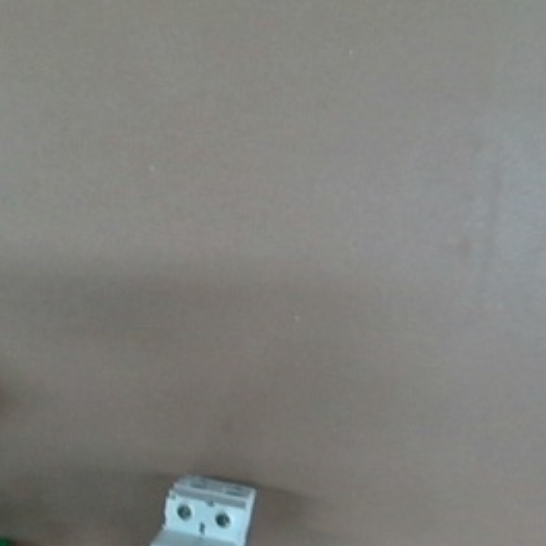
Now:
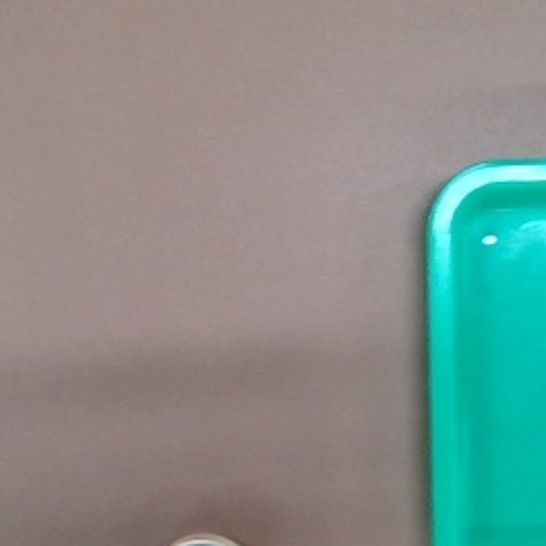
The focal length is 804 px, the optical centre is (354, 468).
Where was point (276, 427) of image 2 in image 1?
out of view
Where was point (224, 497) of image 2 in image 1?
out of view
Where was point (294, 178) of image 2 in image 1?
out of view
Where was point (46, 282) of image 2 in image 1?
[402, 370]
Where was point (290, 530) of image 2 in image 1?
out of view
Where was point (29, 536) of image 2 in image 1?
out of view
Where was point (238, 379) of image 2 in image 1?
out of view
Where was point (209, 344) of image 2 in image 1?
out of view
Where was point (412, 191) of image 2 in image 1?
out of view
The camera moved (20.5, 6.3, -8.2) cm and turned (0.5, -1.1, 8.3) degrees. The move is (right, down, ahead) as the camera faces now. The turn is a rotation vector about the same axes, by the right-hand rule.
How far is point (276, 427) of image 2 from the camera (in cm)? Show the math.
Match in image 1: out of view, so can't triangulate
Depth by eye ~ 49.1 cm
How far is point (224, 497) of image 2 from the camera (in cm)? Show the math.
Match in image 1: out of view, so can't triangulate
Depth by eye ~ 50.2 cm
